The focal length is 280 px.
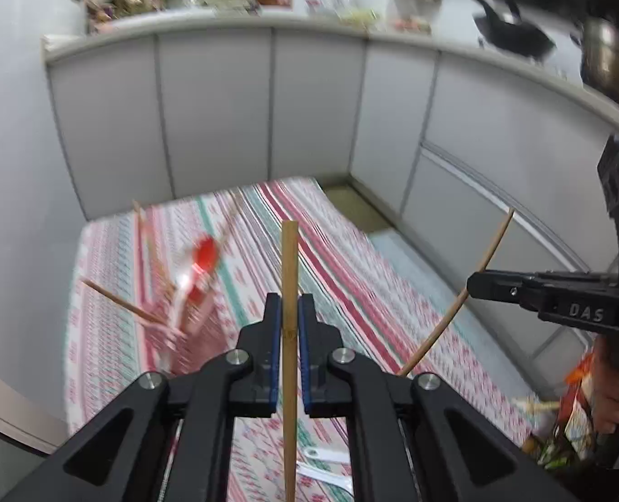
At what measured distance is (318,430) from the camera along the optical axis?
278mm

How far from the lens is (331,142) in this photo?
45.31 inches

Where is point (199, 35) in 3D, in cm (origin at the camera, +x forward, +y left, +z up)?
(63.9, 34.0, 68.4)

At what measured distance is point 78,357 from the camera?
0.277 metres

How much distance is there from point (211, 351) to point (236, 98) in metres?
0.869

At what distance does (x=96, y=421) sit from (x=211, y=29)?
992mm

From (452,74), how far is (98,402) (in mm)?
1062

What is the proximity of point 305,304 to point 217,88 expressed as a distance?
942mm

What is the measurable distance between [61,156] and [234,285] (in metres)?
0.797

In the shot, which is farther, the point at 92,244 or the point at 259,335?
the point at 92,244

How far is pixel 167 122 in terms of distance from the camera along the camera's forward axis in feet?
2.577

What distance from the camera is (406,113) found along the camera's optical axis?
2.812 feet

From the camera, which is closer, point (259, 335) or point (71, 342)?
point (259, 335)

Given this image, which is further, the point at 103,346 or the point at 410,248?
the point at 410,248

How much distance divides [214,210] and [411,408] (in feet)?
1.871

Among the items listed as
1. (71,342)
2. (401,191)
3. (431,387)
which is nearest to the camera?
(431,387)

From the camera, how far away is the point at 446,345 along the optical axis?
0.378m

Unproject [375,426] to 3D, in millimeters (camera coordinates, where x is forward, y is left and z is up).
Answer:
(56, -16, -42)

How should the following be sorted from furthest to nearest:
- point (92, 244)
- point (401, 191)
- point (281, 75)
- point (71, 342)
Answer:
point (401, 191) > point (281, 75) > point (92, 244) > point (71, 342)

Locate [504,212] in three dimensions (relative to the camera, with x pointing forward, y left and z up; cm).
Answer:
(61.9, -53.1, 9.5)

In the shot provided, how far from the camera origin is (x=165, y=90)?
0.713 meters

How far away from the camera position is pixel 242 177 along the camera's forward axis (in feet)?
3.517

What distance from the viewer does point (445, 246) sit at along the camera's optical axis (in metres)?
0.864
